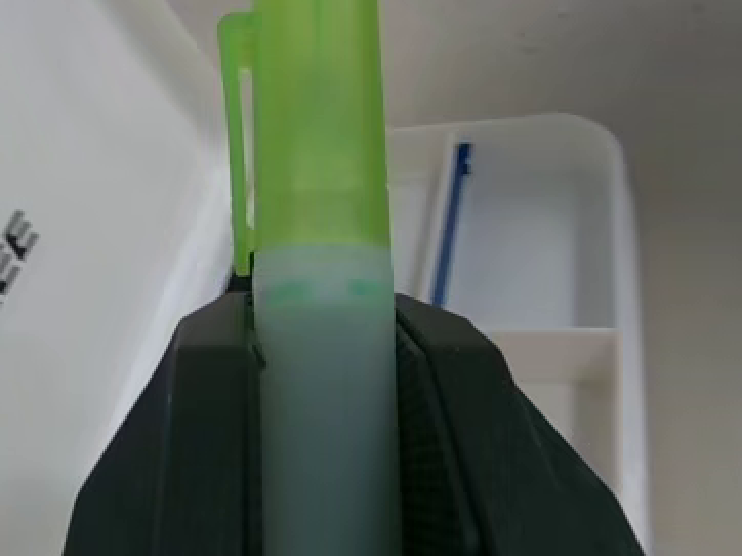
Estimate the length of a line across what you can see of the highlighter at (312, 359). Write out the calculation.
Real size ~ 1.4 cm
Opposite edges: (262, 361), (394, 358)
Size in pixels = sqrt((394 - 262)**2 + (361 - 358)**2) = 132 px
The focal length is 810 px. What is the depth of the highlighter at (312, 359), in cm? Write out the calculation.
Distance from the camera = focal length * real size / size in pixels = 810 * 1.4 / 132 = 8.6 cm
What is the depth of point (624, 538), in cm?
6.1
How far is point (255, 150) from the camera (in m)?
0.097
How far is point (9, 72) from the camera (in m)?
0.166
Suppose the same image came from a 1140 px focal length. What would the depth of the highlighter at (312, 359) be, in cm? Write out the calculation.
Distance from the camera = focal length * real size / size in pixels = 1140 * 1.4 / 132 = 12.1 cm
